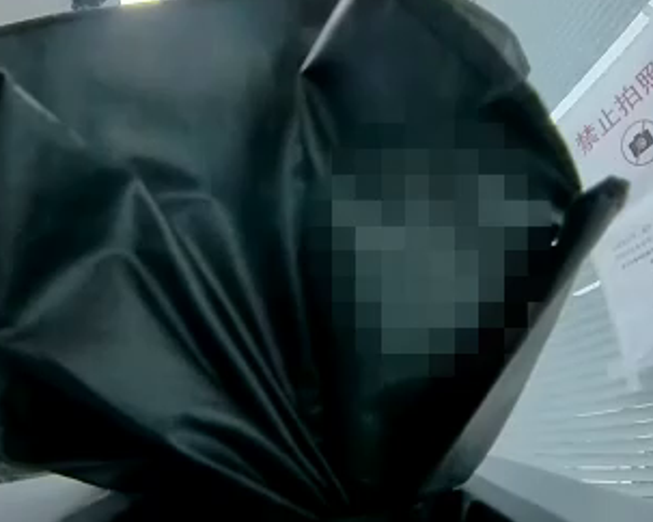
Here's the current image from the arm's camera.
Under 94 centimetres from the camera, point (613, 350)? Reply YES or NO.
YES.

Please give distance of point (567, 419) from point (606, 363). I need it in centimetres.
12.5 centimetres.

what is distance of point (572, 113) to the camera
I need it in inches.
19.6 inches.

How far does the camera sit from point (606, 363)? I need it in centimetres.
39.8 centimetres.

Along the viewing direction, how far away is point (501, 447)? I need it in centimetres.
58.8 centimetres.

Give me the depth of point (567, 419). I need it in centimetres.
44.7 centimetres.

